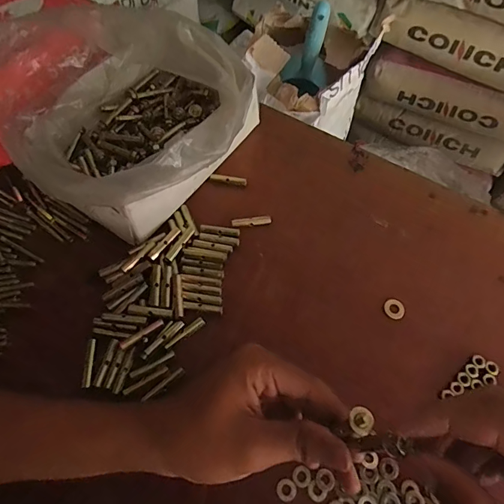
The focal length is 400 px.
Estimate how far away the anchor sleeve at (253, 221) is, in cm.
38.0
